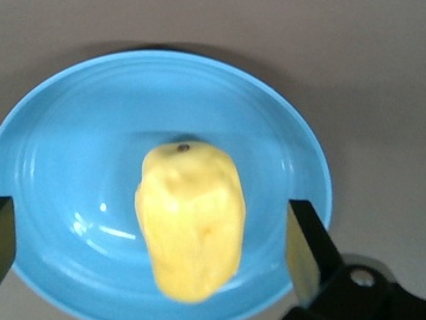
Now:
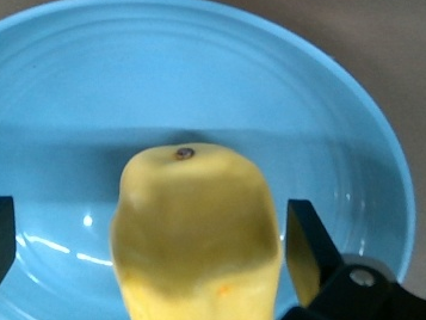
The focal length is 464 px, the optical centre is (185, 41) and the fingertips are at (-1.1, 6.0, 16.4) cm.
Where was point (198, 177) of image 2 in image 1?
[191, 162]
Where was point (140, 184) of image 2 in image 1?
[155, 168]
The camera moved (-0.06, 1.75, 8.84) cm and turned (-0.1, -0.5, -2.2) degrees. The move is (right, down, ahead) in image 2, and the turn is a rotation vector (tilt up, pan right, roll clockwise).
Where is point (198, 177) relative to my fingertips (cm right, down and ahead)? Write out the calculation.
Match in image 1: (191, 162)
Lens distortion: small
Without the rotation = (191, 162) rotated by (0.1, 0.5, 2.2) degrees = (190, 161)
Shift in y = 161 - 177 = -16 px
Pixels from centre = 161 - 41 = 120 px
Depth = (focal length · move down - pixels from centre · move ahead) / shift = (464 · 1.75 - 120 · 8.84) / (-16) = (812 - 1060.8) / (-16) = -248.8 / (-16) = 15.6 cm
Right of the camera = (x - centre x) · depth / focal length = (198 - 185) · 15.6 / 464 = 0.4 cm
Down from the camera = (y - centre y) · depth / focal length = (177 - 41) · 15.6 / 464 = 4.6 cm
Offset = (right, down, depth) - fingertips = (0.4, 4.6, 15.6) - (-1.1, 6.0, 16.4) = (1.5, -1.4, -0.8) cm
Is that point where the fingertips would close? maybe
